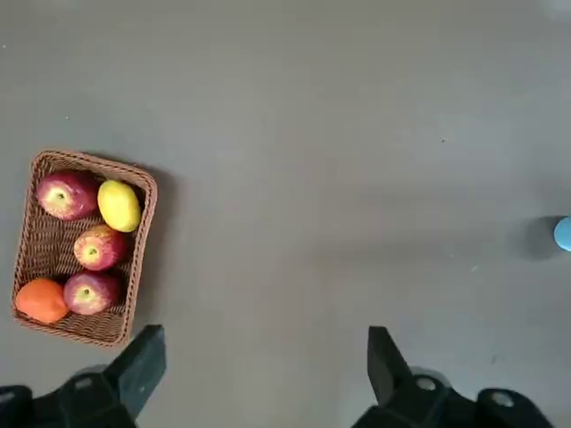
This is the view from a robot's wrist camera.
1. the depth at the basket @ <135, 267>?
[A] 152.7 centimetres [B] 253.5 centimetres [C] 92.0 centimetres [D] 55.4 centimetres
D
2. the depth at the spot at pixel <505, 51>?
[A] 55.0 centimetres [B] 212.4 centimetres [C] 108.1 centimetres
A
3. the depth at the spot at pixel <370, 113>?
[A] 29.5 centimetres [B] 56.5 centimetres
B
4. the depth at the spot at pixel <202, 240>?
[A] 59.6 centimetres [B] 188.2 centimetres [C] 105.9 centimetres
A
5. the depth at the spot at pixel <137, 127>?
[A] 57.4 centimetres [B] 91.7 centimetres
A
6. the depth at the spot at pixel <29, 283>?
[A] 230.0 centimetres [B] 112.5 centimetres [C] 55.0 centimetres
C
